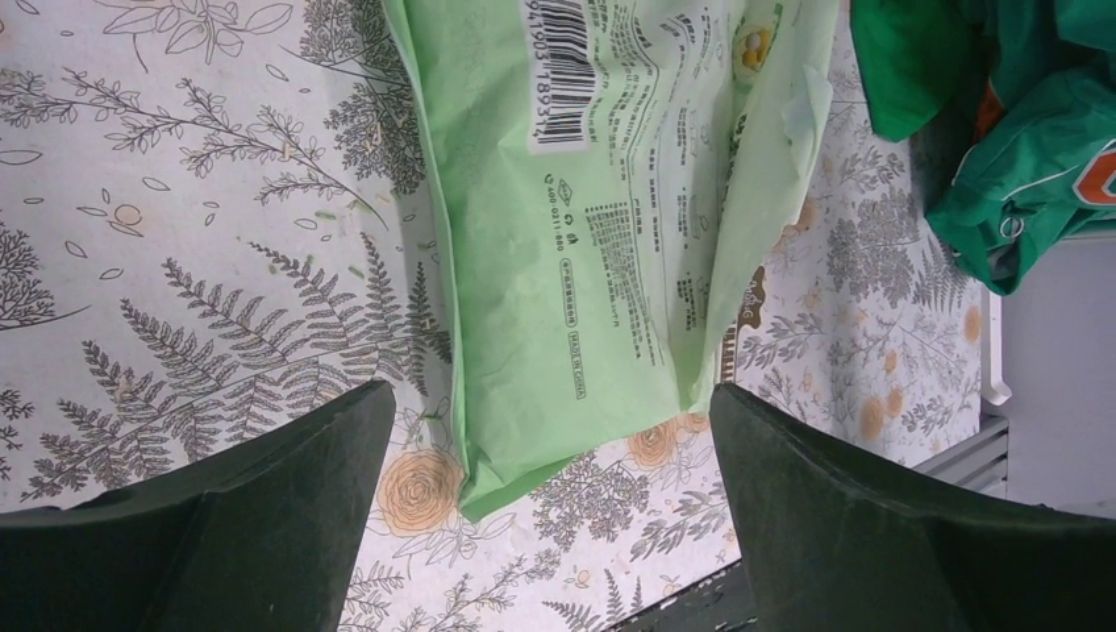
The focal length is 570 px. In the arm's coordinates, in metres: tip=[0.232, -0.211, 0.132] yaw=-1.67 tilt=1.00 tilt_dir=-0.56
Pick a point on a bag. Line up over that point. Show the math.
Bag: pixel (592, 198)
Going straight down, the gripper lands at: (397, 359)
Offset right in the image ≈ 0.073 m
Offset up in the image ≈ 0.072 m
Image right, in the arm's axes = (cos(yaw), sin(yaw)) = (cos(-1.67), sin(-1.67)) = (-0.099, -0.995)
Image up, in the arm's axes = (-sin(yaw), cos(yaw)) = (0.995, -0.099)
Move = offset right × image right + offset up × image up = 0.073 × (-0.099, -0.995) + 0.072 × (0.995, -0.099) = (0.064, -0.080) m
Goal = tip + move = (0.232, -0.211) + (0.064, -0.080) = (0.296, -0.291) m
Distance to move = √(0.064² + (-0.080)²) = 0.102 m
Already lined up (within 0.02 m)? 0.102 ≥ 0.02, so no
